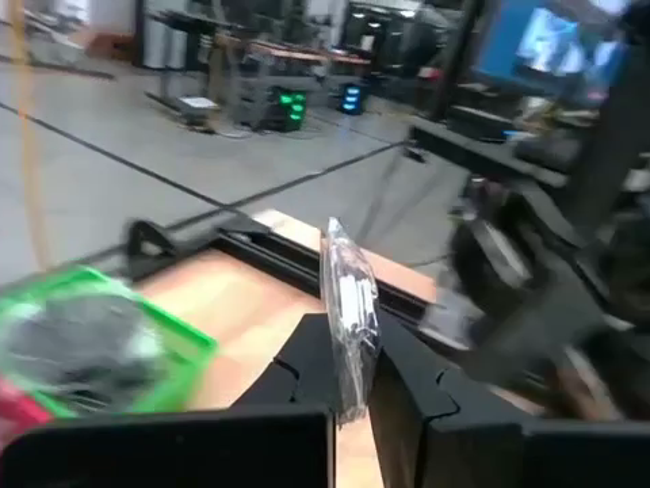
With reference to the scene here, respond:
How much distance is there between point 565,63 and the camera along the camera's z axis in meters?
1.06

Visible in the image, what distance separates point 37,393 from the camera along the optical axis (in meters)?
0.25

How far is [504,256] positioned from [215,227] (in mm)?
448

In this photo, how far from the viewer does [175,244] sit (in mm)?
500

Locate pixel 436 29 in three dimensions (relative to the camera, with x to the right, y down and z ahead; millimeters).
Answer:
(1328, -2568, 5297)

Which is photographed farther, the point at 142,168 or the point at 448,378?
the point at 142,168

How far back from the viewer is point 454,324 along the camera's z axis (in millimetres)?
503

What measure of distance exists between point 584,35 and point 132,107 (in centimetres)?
416.0

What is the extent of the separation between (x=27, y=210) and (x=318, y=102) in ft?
12.95

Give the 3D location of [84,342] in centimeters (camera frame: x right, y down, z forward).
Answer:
(-16.1, 6.5, 28.5)

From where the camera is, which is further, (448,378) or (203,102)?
(203,102)

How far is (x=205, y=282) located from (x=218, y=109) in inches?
164.79

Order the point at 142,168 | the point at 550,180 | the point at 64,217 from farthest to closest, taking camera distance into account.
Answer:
1. the point at 142,168
2. the point at 64,217
3. the point at 550,180

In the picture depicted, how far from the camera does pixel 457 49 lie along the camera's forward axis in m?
1.02

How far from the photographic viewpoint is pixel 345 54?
5.21 meters

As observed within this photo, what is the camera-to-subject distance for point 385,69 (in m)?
5.50

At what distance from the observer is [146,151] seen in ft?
10.81

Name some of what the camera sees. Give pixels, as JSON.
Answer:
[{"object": "clear-wrapped packet", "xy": [350, 315]}]
